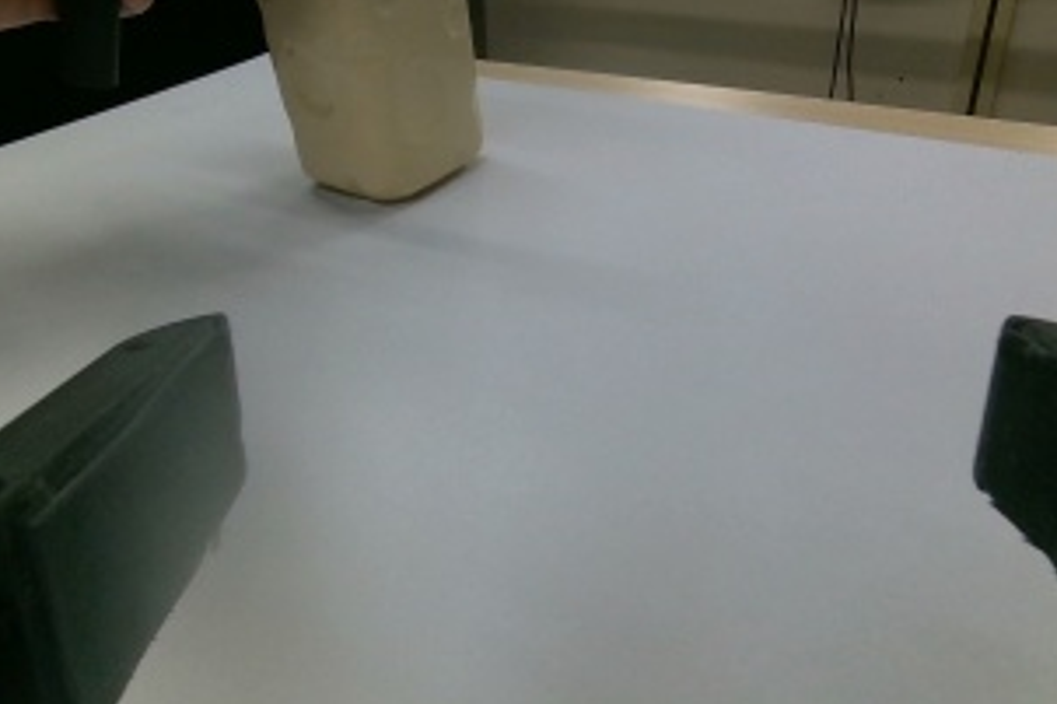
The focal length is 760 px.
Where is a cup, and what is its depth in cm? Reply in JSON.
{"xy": [369, 71], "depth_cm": 34.5}
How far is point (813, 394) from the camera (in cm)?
23.7
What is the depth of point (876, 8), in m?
1.329
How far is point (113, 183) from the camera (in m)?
0.446
